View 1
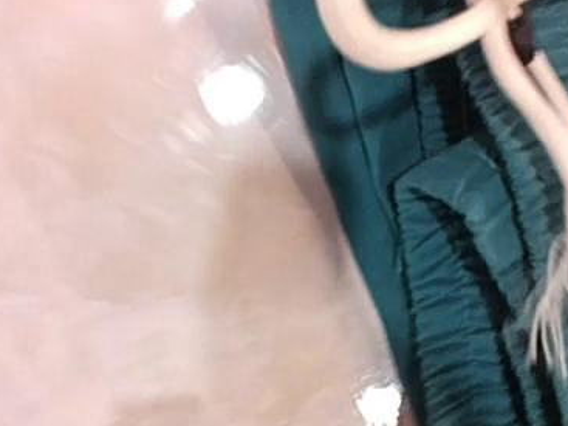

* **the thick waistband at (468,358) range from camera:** 13.4 centimetres
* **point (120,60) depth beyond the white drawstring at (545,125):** 5.0 centimetres
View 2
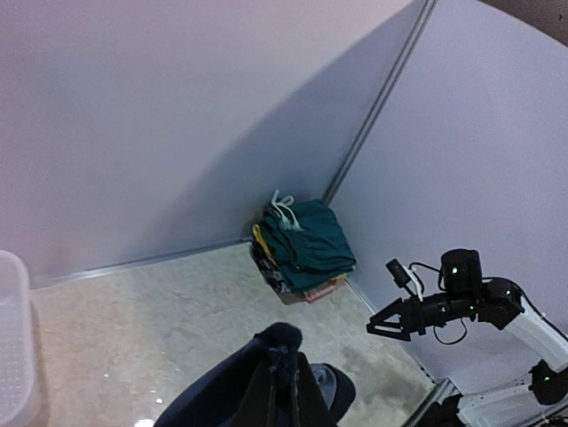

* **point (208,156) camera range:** 65.0 centimetres
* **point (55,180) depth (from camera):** 45.3 centimetres
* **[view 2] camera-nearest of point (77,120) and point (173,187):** point (77,120)
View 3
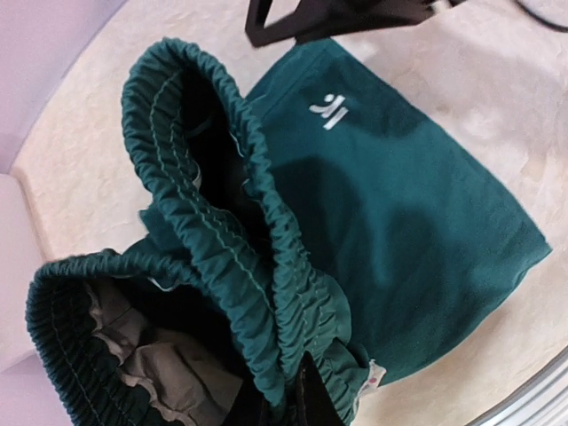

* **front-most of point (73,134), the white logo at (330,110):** the white logo at (330,110)
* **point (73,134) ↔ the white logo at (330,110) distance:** 35.6 centimetres
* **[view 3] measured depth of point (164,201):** 7.6 centimetres
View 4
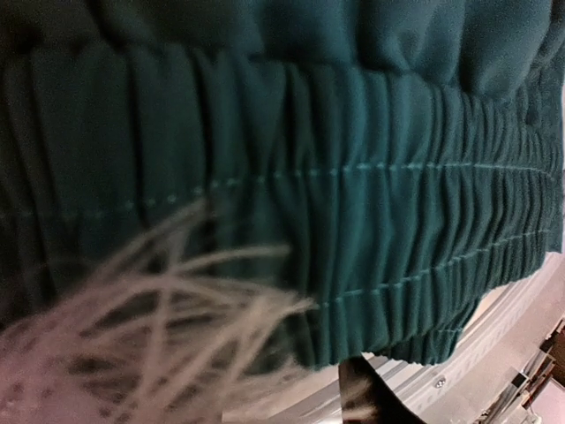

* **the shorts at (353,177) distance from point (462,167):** 5.4 centimetres
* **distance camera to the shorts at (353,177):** 8.5 centimetres
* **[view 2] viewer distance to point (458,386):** 72.6 centimetres
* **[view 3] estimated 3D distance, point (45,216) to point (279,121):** 39.2 centimetres
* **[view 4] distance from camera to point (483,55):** 10.7 centimetres
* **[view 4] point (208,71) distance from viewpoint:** 6.9 centimetres
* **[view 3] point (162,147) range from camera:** 8.6 centimetres
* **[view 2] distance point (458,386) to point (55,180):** 118.5 centimetres
